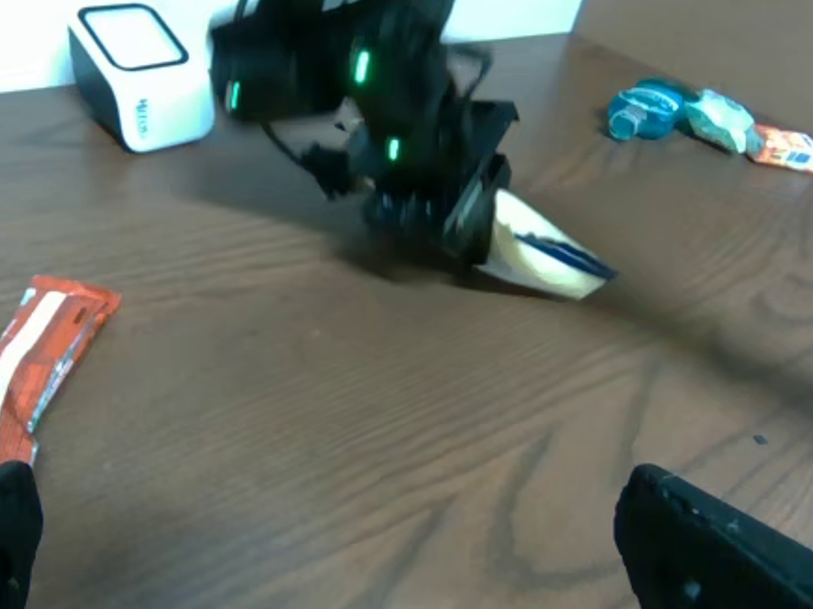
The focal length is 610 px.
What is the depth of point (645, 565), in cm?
8.8
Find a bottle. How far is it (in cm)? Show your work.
Pixel: (645, 113)
Edge pixels: (608, 109), (683, 109)
Span in pixels = 683 - 608 = 75 px
Physical span ≈ 8.3 cm
Distance = focal length · physical span / span in pixels = 610 · 8.3 / 75 = 67.5 cm
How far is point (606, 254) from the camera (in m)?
0.502
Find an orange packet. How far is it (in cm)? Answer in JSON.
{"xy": [64, 311], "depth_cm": 35.6}
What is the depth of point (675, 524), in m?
0.080
